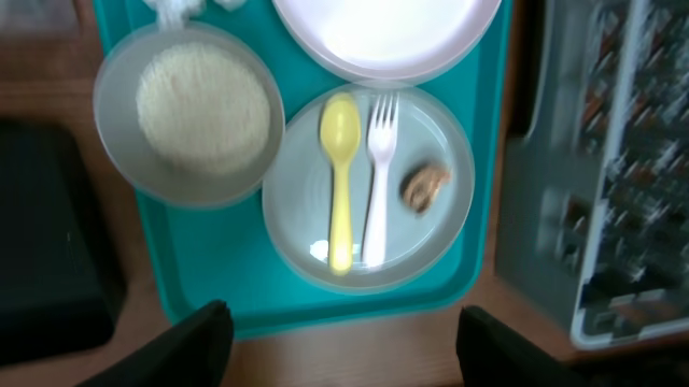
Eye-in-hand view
Question: Find the left/right offset of the grey bowl seen at (187,189) relative to the tips of the gripper.
Answer: 0.117 m to the left

Question: Before grasping the small brown food scrap seen at (426,178), does the gripper need to go left? Reply YES or NO.
Answer: NO

